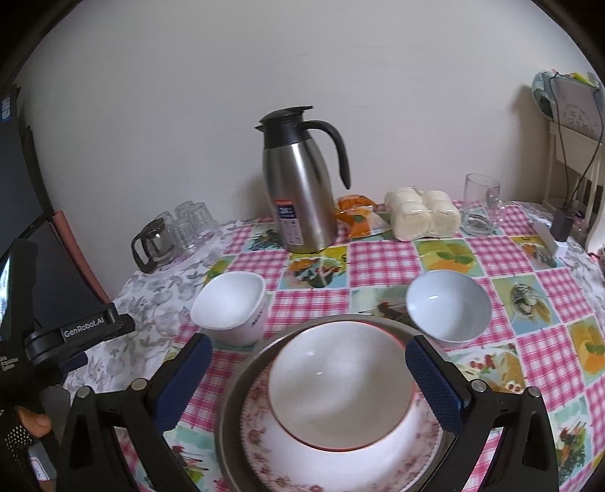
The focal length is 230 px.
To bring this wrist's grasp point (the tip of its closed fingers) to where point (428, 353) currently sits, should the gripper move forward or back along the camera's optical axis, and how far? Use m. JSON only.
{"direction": "back", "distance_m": 0.044}

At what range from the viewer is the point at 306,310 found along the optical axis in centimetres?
34.8

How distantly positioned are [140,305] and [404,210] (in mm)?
602

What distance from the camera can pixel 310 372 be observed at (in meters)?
0.197

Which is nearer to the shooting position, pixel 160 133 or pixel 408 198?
pixel 408 198

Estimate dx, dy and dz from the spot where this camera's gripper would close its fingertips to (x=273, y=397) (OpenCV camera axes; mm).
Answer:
(-26, 62, 27)

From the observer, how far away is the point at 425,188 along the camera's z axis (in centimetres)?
53.4

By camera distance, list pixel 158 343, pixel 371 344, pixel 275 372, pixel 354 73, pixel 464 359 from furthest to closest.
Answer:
pixel 354 73
pixel 158 343
pixel 464 359
pixel 371 344
pixel 275 372

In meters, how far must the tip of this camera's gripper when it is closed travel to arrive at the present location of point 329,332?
0.078

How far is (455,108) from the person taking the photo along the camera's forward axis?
0.390 metres

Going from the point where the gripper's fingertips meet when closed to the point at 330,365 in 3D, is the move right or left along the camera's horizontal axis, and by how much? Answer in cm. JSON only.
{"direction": "right", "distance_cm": 2.1}

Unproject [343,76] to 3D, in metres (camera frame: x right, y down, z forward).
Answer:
(0.086, -0.444, 0.403)

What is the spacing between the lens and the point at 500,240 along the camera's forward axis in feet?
1.184

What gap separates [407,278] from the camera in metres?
0.350

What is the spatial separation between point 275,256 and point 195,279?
18.7cm

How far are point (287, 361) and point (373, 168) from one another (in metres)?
0.511

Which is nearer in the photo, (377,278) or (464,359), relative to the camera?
(464,359)

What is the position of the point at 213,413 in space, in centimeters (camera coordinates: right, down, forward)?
(-11.8, 18.5, 23.6)

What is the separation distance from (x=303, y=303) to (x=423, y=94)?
55.2 cm

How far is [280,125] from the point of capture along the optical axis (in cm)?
33.6

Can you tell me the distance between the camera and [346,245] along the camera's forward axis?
1.496 feet

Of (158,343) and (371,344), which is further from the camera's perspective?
(158,343)

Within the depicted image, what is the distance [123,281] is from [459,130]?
1.592 meters

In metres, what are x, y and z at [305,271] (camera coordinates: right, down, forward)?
(-0.002, 0.008, 0.416)

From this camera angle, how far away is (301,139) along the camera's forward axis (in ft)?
1.166

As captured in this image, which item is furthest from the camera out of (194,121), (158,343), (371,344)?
(194,121)
